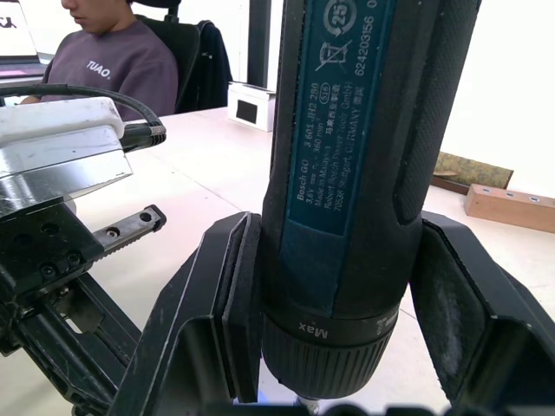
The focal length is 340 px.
I'd like the distance from the camera to the spot at <486, 394>.
A) 12.9 centimetres
B) 8.9 centimetres
C) 6.1 centimetres
D) 4.2 centimetres
C) 6.1 centimetres
Would the spot at <84, 68> be farther from the viewpoint than the spot at <221, 237>?
A) Yes
B) No
A) Yes
So how far away from us is the spot at <338, 185> in this picture?
A) 11.3 centimetres
B) 6.4 centimetres
C) 20.1 centimetres
B) 6.4 centimetres
Distance of the spot at <234, 352> from camera < 10 centimetres?
A) No
B) Yes
B) Yes
Give the depth of the spot at <424, 251> relative to the camera.
A) 2.4 centimetres
B) 7.8 centimetres
C) 4.3 centimetres
D) 14.3 centimetres
B) 7.8 centimetres
How much is the distance from the spot at <486, 394> to the spot at <338, 185>?
A) 0.7 centimetres
B) 1.3 centimetres
C) 4.7 centimetres
D) 2.5 centimetres
C) 4.7 centimetres
Distance of the spot at <491, 281> from camera < 8 centimetres?
A) Yes
B) No
A) Yes
Estimate, in the real 3D scene, the distance from the spot at <234, 352> to the spot at <491, 281>.
A) 2.6 centimetres
B) 4.9 centimetres
B) 4.9 centimetres
